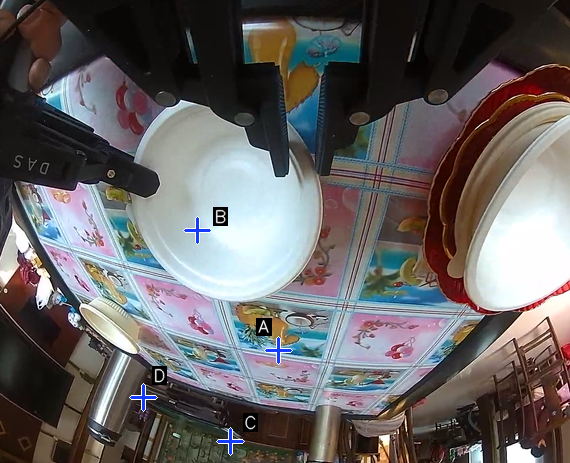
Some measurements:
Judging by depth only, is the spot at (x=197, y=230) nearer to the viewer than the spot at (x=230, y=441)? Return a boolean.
True
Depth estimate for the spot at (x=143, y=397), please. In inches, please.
61.1 inches
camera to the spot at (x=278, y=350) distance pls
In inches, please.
13.7 inches
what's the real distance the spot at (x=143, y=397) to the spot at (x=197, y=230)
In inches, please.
87.6 inches
